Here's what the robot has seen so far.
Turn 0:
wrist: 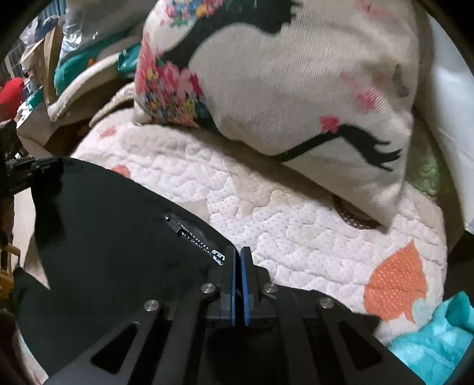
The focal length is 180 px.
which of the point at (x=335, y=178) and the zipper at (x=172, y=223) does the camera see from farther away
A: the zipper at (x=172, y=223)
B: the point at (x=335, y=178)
A
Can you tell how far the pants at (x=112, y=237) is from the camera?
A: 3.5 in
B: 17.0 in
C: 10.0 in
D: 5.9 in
D
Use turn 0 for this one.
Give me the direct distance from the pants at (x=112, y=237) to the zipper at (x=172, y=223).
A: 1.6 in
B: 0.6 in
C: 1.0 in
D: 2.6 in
D
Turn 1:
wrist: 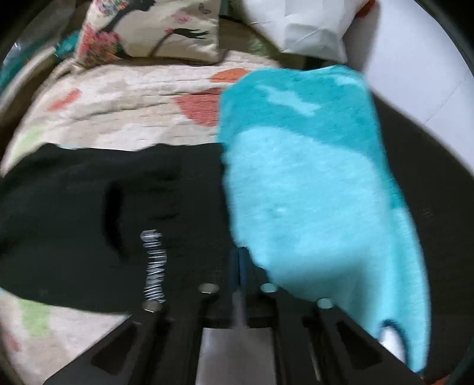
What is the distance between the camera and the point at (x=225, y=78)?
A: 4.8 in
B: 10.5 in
B
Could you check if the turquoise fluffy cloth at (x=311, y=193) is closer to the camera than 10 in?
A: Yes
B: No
A
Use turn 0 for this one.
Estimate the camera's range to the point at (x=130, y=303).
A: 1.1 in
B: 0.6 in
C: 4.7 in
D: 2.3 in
C
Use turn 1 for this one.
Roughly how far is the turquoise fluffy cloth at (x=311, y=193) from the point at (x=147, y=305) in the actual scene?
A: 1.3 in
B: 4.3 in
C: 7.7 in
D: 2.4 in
B
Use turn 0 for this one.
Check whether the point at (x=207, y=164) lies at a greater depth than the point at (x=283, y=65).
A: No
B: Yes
B
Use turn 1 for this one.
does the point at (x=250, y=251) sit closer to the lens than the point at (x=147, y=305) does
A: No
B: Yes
A
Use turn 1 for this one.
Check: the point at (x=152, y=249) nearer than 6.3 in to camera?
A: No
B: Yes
B
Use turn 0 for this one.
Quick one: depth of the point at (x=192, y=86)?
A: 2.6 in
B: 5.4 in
B
